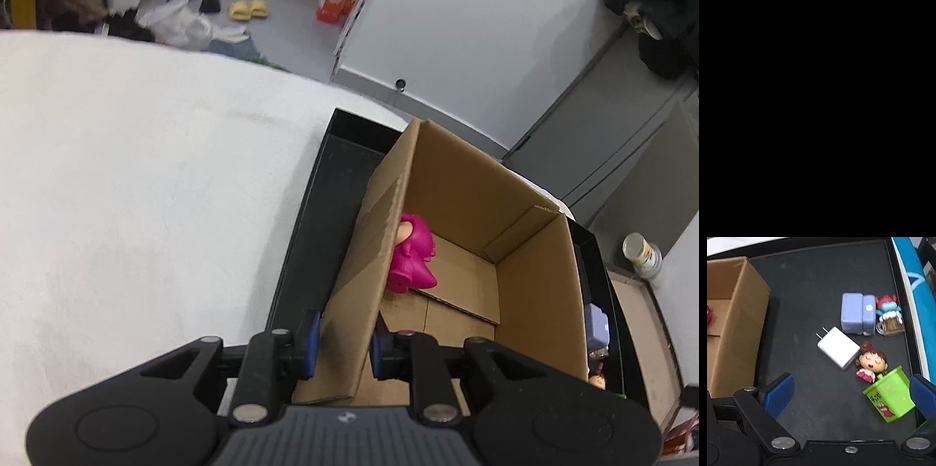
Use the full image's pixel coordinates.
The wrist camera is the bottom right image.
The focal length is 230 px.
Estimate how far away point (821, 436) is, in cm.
27.0
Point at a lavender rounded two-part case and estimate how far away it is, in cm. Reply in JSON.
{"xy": [857, 317], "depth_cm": 29.4}
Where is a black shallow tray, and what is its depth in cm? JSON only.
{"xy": [820, 279], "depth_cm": 37.3}
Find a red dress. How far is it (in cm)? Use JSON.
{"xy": [866, 375], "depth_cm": 28.5}
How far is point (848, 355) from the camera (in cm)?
29.6
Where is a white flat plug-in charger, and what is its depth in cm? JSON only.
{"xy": [838, 347], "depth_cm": 30.2}
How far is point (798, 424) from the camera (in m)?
0.28
